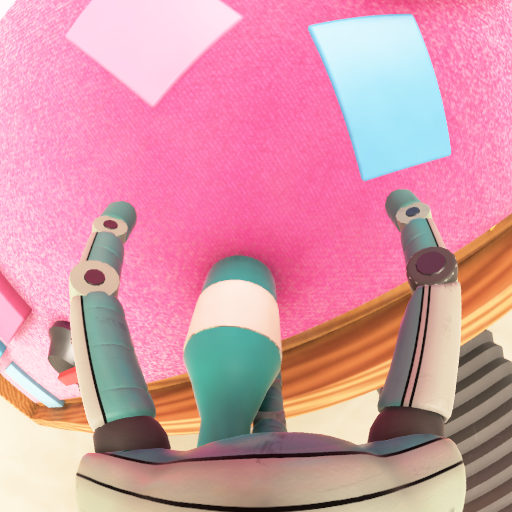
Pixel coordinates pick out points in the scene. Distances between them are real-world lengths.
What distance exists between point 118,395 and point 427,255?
0.311 feet

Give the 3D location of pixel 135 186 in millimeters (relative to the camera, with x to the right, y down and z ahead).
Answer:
(-92, -53, 168)

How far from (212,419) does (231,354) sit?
3.5 centimetres

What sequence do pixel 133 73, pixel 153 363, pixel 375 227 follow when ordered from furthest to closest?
pixel 153 363 > pixel 375 227 > pixel 133 73

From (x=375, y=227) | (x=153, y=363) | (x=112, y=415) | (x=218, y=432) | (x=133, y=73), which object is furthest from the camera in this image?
(x=153, y=363)

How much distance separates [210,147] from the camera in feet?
0.509

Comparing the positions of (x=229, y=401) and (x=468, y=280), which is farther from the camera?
(x=468, y=280)

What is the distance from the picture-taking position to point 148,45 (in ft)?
0.372

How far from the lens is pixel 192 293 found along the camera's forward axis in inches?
8.61

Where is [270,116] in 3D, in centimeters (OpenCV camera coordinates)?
(0.9, -9.1, 14.4)

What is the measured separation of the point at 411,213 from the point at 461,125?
0.142m

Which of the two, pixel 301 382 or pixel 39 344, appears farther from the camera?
pixel 39 344

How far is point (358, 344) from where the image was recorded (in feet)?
0.720

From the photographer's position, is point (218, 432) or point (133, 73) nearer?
point (218, 432)

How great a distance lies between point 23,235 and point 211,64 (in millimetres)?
259

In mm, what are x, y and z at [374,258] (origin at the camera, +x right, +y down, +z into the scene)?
(102, 2, 197)

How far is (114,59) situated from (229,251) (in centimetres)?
17.6

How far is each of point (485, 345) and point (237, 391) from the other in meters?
0.535

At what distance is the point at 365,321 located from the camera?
0.773ft

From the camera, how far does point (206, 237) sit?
190mm

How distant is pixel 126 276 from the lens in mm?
211

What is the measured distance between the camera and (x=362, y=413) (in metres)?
1.438

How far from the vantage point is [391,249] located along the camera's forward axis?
192mm
